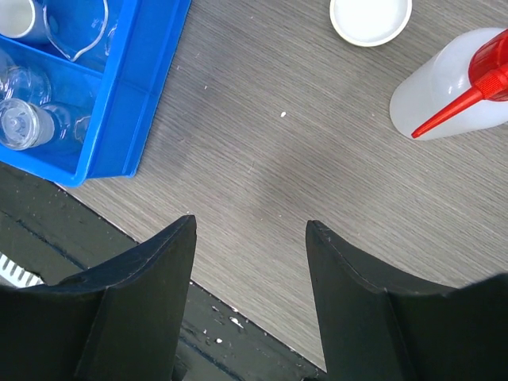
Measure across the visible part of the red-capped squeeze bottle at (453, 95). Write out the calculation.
Actual size ≈ 5.6 cm
Opposite edges: (443, 48), (461, 133)
Apparent size = √((461 - 443)² + (133 - 48)²) = 87 px
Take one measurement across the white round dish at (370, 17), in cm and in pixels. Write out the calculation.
Actual size ≈ 6.0 cm
Opposite edges: (332, 23), (406, 23)
Apparent size = 406 - 332 = 74 px
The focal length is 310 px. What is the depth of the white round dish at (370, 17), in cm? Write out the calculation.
Distance from the camera = focal length · actual size / apparent size = 310 · 6.0 / 74 = 25.1 cm
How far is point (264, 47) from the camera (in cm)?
29.3
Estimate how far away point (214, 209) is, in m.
0.312
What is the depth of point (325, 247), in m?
0.109
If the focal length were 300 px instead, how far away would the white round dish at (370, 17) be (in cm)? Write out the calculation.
Distance from the camera = focal length · actual size / apparent size = 300 · 6.0 / 74 = 24.3 cm
